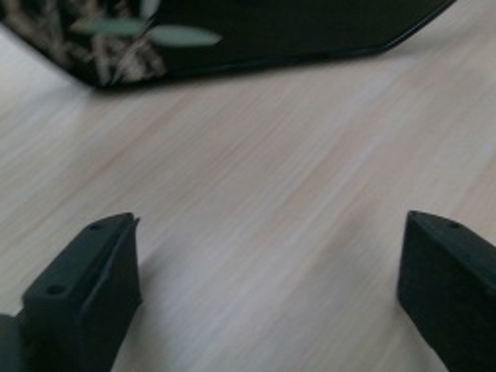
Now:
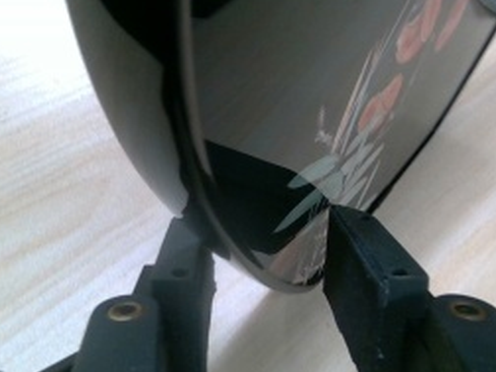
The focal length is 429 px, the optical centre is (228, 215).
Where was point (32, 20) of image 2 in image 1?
out of view
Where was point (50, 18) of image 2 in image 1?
out of view
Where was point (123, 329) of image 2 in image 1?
on the gripper
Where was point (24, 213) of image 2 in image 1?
out of view
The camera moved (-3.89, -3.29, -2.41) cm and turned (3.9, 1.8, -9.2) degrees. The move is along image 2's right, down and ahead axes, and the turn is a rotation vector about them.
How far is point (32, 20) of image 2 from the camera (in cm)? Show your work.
Same point in image 1: out of view, so can't triangulate
Depth ≈ 19.8 cm
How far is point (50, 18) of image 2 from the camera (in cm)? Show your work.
Same point in image 1: out of view, so can't triangulate
Depth ≈ 20.1 cm
